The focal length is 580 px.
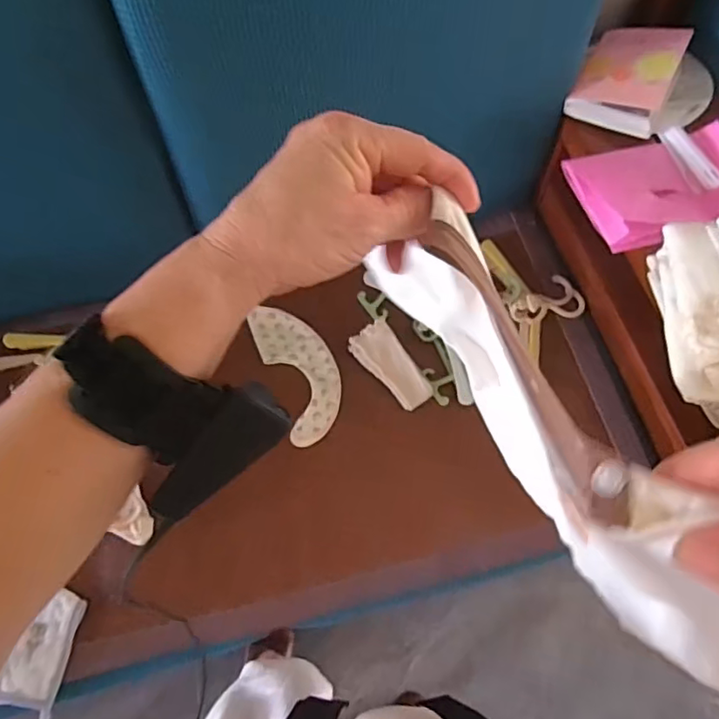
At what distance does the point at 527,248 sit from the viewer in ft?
3.006

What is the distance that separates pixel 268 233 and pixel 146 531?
585 millimetres

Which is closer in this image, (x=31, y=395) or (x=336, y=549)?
(x=31, y=395)

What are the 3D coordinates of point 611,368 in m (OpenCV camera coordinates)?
(0.357, 0.013, 0.826)

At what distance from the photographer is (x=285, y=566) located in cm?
73.5

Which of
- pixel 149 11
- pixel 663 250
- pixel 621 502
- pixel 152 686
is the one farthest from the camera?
pixel 152 686

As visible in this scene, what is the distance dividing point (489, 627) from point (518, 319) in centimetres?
55.5

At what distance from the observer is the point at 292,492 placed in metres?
0.759

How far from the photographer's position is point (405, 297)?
380mm

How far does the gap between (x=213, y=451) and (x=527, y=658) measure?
975 mm

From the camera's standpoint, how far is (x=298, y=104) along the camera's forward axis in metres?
0.763

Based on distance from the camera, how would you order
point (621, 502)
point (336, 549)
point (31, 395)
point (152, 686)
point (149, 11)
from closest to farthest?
point (621, 502) → point (31, 395) → point (149, 11) → point (336, 549) → point (152, 686)

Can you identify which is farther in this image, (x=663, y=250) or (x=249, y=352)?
(x=249, y=352)

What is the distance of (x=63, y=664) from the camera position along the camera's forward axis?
25.67 inches

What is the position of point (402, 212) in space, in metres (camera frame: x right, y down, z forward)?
(0.019, -0.066, 0.262)

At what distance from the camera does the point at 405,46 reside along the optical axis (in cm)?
77.3

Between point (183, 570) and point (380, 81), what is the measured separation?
0.680m

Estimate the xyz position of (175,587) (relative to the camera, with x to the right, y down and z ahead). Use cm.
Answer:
(-21.7, 26.9, 68.5)

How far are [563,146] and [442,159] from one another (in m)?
0.661

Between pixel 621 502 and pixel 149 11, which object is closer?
pixel 621 502

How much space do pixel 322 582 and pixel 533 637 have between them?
0.504 metres

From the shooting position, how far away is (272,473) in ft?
2.478

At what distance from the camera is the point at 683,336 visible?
609mm
